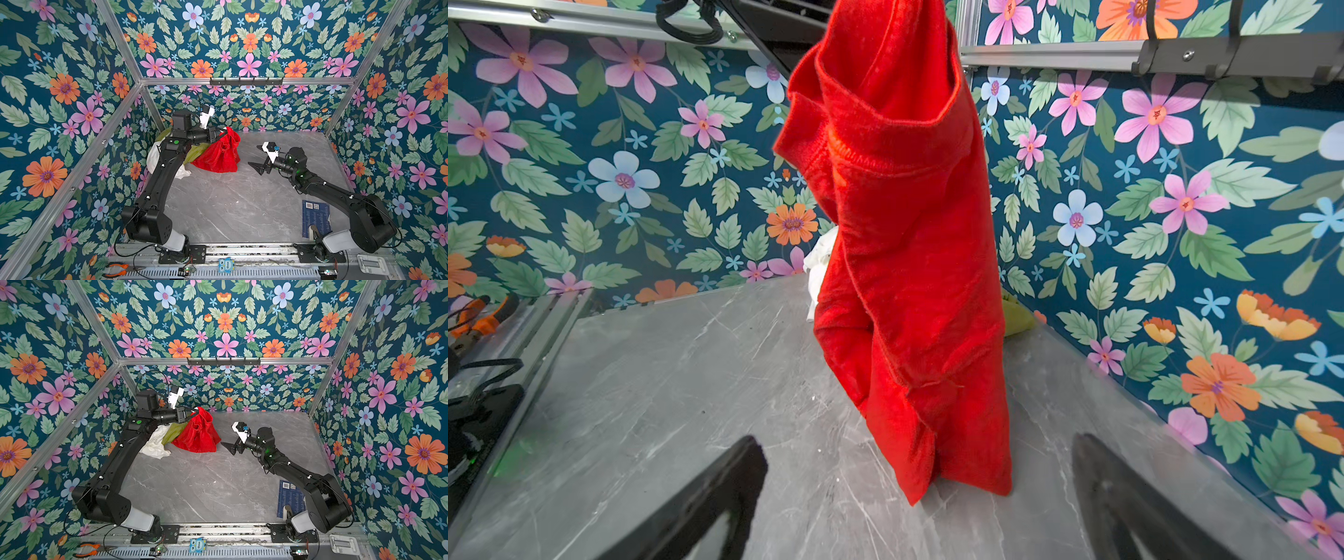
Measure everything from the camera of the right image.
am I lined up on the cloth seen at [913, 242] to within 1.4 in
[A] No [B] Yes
B

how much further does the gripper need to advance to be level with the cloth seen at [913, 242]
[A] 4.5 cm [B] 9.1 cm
B

